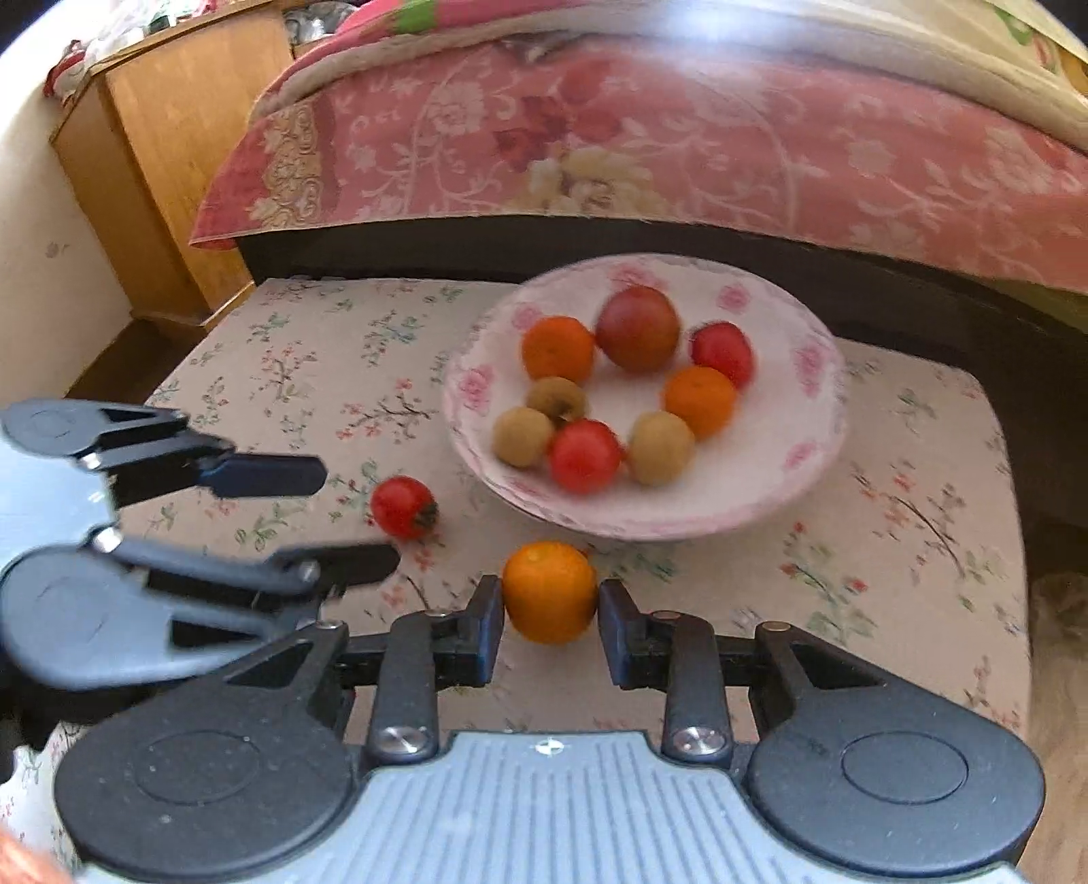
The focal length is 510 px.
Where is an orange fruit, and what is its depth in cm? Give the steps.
Location: (549, 592)
Opposite edges: (550, 541), (550, 644)
Span in the image = 644 - 541 = 103 px
Real span ~ 3.0 cm
Depth = focal length * real span / span in the image = 510 * 3.0 / 103 = 14.9 cm
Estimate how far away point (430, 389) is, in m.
0.275
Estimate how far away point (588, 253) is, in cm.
29.0
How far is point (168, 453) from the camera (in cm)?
13.6
